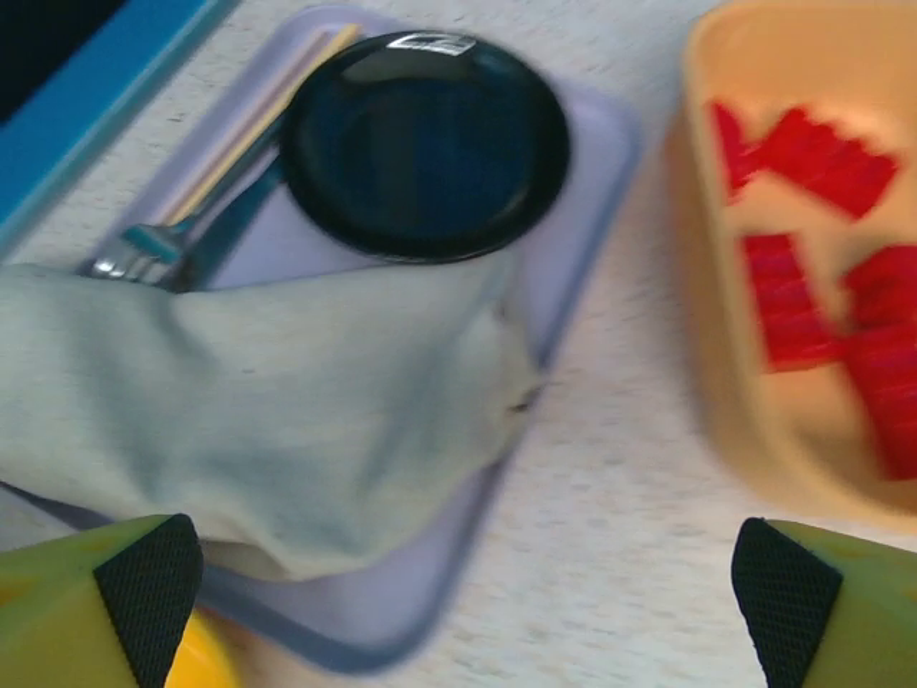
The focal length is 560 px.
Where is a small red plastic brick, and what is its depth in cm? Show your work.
Location: (807, 151)
Edge pixels: (772, 129), (883, 192)
Apparent span = √((883 − 772)² + (192 − 129)²) = 128 px
Actual span ≈ 6.1 cm
Distance = focal length × actual span ÷ apparent span = 560 × 6.1 ÷ 128 = 26.7 cm
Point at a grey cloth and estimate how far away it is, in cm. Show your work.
Location: (310, 416)
Edge pixels: (264, 285), (273, 577)
Apparent span = √((273 − 264)² + (577 − 285)²) = 292 px
Actual span ≈ 12.5 cm
Distance = focal length × actual span ÷ apparent span = 560 × 12.5 ÷ 292 = 24.0 cm
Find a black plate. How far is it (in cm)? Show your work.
Location: (424, 142)
Edge pixels: (281, 146), (569, 146)
Apparent span = 569 − 281 = 288 px
Actual span ≈ 14.5 cm
Distance = focal length × actual span ÷ apparent span = 560 × 14.5 ÷ 288 = 28.2 cm
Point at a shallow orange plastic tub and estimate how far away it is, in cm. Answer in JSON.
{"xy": [740, 70], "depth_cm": 28.9}
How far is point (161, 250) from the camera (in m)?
0.266
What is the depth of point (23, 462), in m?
0.201
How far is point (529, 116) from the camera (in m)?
0.290
